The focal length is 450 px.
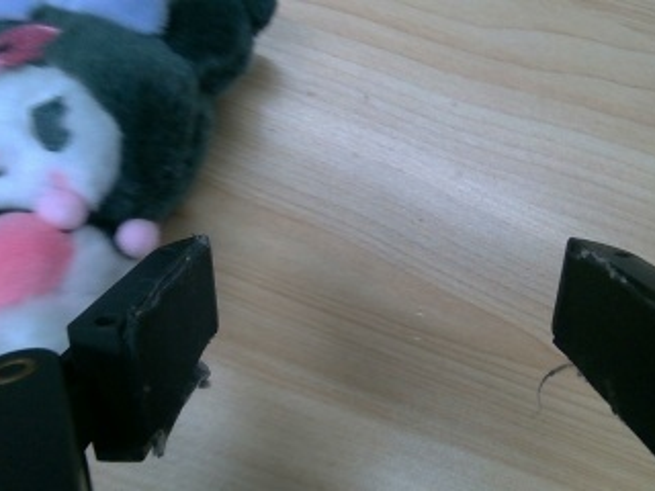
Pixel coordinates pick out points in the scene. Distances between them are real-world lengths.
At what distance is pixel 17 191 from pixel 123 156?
24 millimetres

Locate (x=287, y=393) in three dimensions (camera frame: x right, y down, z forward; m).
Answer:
(-0.013, 0.048, 0.144)

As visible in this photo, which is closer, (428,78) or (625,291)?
(625,291)

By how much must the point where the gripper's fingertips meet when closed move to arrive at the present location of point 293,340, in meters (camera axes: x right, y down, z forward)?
(-0.025, 0.025, 0.034)

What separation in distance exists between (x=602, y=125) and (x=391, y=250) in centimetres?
9.7

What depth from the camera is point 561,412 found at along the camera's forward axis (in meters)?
0.150

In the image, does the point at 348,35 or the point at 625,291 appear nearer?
the point at 625,291

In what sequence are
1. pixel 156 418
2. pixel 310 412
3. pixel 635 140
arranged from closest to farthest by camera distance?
pixel 156 418 → pixel 310 412 → pixel 635 140

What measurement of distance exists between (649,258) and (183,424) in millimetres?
174

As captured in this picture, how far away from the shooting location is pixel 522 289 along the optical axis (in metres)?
0.154

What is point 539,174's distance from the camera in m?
0.160

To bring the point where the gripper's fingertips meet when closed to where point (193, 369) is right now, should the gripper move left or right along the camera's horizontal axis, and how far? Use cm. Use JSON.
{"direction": "left", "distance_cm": 4.0}

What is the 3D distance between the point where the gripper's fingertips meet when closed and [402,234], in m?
0.044

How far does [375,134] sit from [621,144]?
96mm

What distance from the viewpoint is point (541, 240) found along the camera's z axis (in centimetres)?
15.7

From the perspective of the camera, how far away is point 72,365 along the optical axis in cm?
6.7

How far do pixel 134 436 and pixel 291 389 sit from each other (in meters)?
0.079

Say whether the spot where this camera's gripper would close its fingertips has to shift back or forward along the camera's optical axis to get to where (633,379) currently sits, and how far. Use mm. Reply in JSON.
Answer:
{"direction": "back", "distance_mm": 40}

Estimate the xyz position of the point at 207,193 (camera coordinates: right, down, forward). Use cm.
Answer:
(-4.0, -1.7, 15.0)

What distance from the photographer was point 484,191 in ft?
0.517

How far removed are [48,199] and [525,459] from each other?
0.523 ft

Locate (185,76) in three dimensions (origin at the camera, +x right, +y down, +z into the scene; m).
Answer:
(-0.036, -0.043, 0.115)

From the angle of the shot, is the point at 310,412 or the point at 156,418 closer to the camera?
the point at 156,418

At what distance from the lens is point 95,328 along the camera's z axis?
6.4 cm

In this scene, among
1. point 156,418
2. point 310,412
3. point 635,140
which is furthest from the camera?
point 635,140

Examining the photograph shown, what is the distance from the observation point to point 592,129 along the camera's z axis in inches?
6.48

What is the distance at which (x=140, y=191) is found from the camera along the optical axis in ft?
0.363
